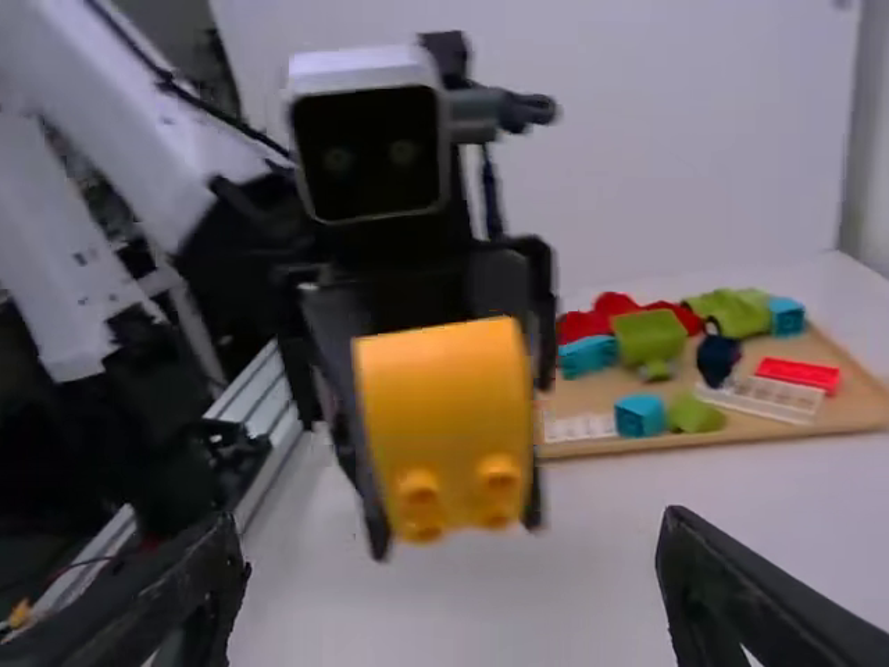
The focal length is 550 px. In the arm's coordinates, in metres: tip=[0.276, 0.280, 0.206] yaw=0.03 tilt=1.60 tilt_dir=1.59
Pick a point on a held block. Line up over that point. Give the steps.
Held block: at (449, 423)
Where the gripper would land: below the image
Error right in the image ≈ 0.003 m
Error up in the image ≈ 0.015 m
Image right, in the arm's axes = (cos(yaw), sin(yaw)) = (cos(0.03), sin(0.03)) = (1.000, 0.030)
Image up, in the arm's axes = (-sin(yaw), cos(yaw)) = (-0.030, 1.000)
Move = error right * image right + error up * image up = 0.003 * (1.000, 0.030) + 0.015 * (-0.030, 1.000) = (0.003, 0.015) m
Goal = tip + move = (0.276, 0.280) + (0.003, 0.015) = (0.279, 0.295) m
Distance to move = sqrt(0.003^2 + 0.015^2) = 0.015 m
Lined up before the move (within 0.02 m)? 0.015 < 0.02, so yes
